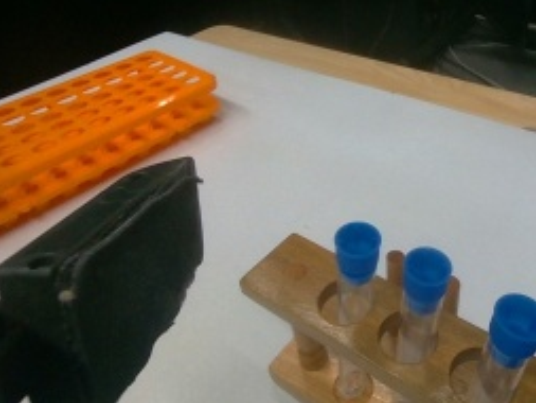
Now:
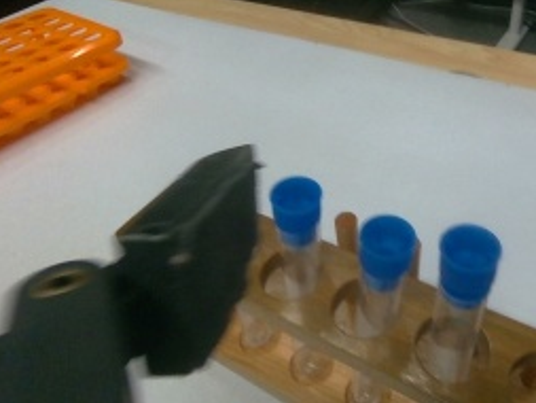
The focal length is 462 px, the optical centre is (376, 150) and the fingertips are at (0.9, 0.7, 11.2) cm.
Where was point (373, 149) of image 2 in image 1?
[444, 203]
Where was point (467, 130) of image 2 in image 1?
out of view
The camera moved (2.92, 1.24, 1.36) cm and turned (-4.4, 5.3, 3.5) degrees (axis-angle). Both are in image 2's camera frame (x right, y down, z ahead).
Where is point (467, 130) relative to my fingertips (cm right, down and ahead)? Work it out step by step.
Same point in image 1: out of view, so can't triangulate
Depth by eye ~ 36.1 cm
Right of the camera = (x - centre x) * depth / focal length = (467 - 376) * 36.1 / 462 = 7.1 cm
Down from the camera = (y - centre y) * depth / focal length = (130 - 150) * 36.1 / 462 = -1.6 cm
Offset = (right, down, depth) - fingertips = (7.1, -1.6, 36.1) - (0.9, 0.7, 11.2) = (6.2, -2.3, 24.9) cm
If I closed now, would that point be between the fingertips? no
